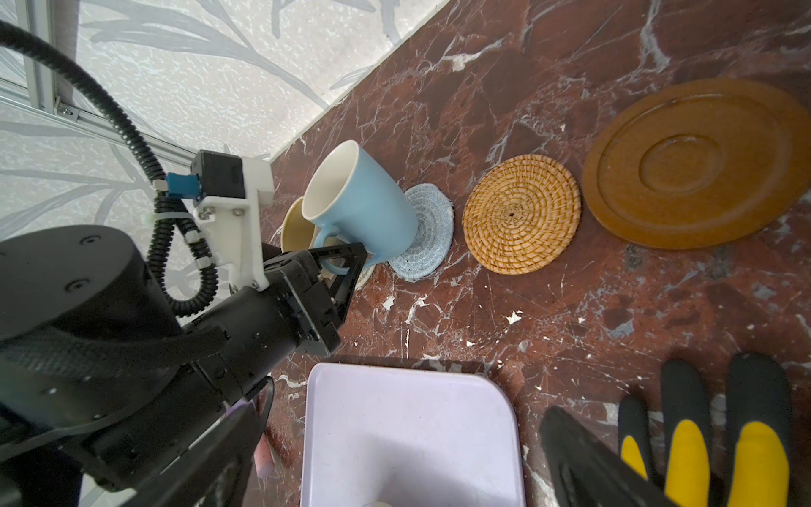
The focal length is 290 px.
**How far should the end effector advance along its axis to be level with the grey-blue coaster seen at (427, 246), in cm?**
around 23.7 centimetres

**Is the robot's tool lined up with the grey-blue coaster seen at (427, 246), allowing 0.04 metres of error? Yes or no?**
no

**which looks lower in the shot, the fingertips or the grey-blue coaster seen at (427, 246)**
the fingertips

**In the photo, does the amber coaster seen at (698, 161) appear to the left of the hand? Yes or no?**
no

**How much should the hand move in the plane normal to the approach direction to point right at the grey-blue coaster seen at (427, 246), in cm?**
right by 4.1 centimetres, down by 5.2 centimetres

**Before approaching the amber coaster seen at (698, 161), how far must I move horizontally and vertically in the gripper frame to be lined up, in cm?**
right by 20.1 centimetres, up by 5.5 centimetres

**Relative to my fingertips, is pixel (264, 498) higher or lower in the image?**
lower

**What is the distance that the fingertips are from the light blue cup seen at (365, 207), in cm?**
around 18.6 centimetres

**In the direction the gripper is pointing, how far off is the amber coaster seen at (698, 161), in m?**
around 0.128 metres

